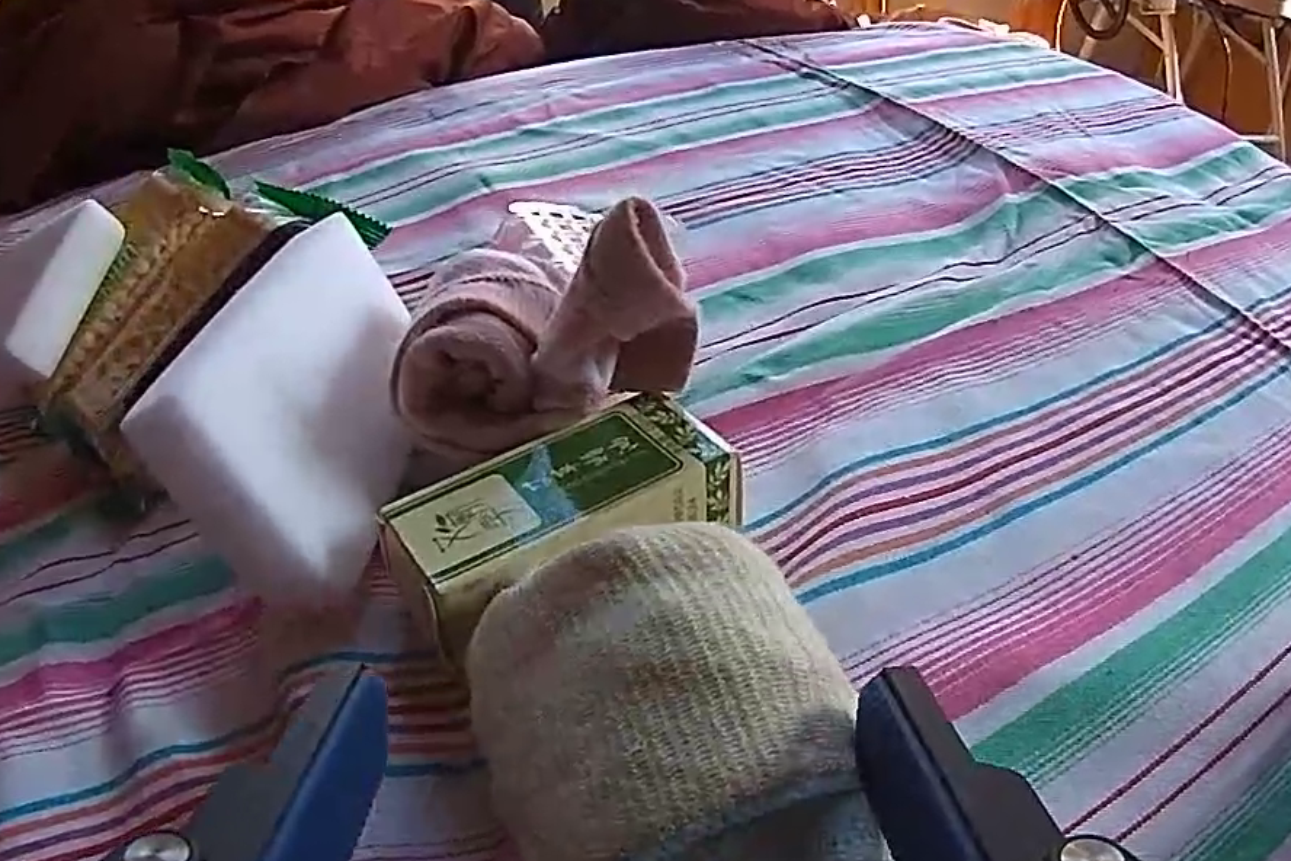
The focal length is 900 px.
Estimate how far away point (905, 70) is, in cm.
47.6
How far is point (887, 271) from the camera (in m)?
0.301
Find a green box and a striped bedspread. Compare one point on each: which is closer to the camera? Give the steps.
Green box: at (640, 463), depth ≈ 18.5 cm
Striped bedspread: at (1094, 423), depth ≈ 23.1 cm
Depths: 18.5 < 23.1
Closer to the camera: green box
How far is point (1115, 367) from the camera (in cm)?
25.2
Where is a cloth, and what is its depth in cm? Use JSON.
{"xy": [665, 720], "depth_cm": 11.9}
